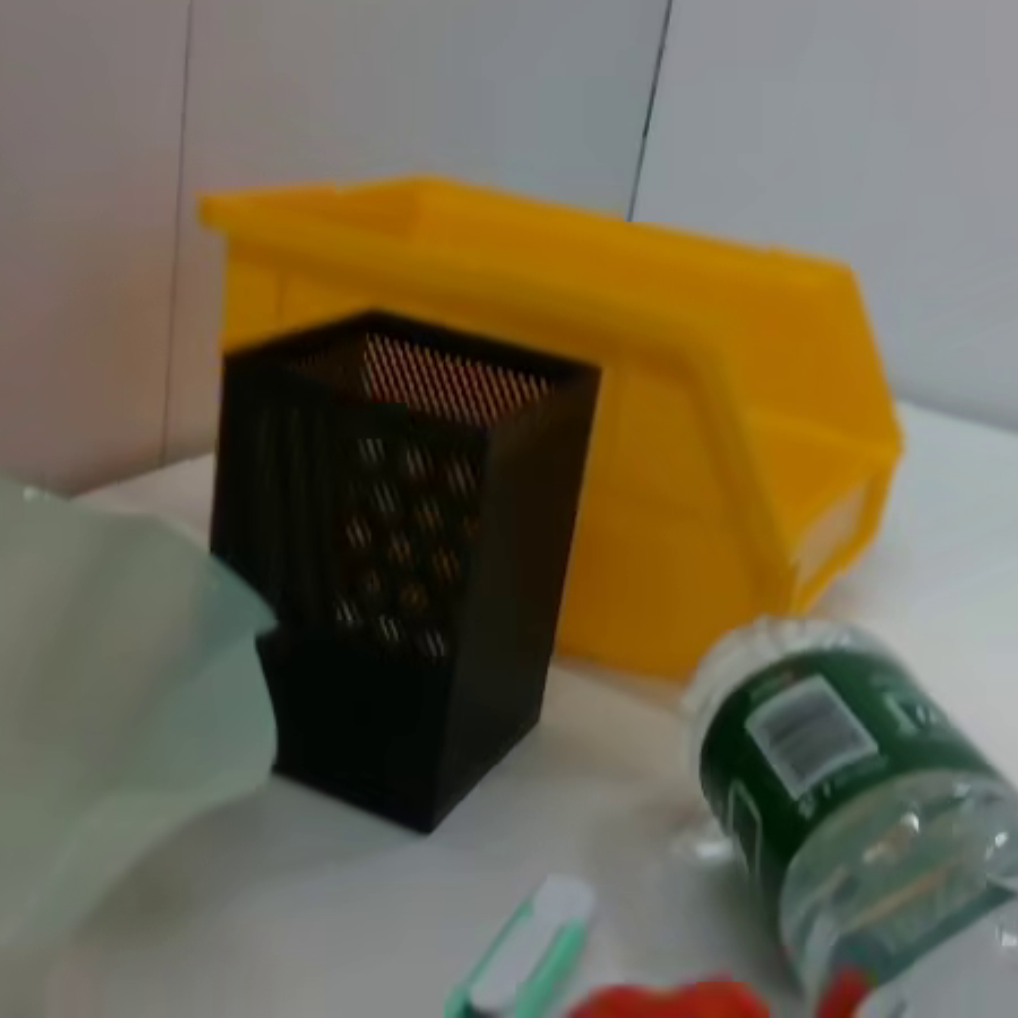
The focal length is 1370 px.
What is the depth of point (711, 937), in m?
0.32
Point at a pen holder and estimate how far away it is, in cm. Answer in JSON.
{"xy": [401, 568], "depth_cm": 32.2}
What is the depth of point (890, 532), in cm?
59.7
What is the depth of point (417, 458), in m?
0.31
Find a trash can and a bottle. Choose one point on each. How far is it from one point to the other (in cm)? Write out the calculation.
Trash can: pixel (661, 453), depth ≈ 39.9 cm
Bottle: pixel (887, 840), depth ≈ 27.2 cm
Gap across the image ≈ 8.3 cm
Depth gap = 39.9 - 27.2 = 12.7 cm
Straight-line distance = √(gap across the image² + depth gap²) = √(8.3² + 12.7²) = 15.2 cm
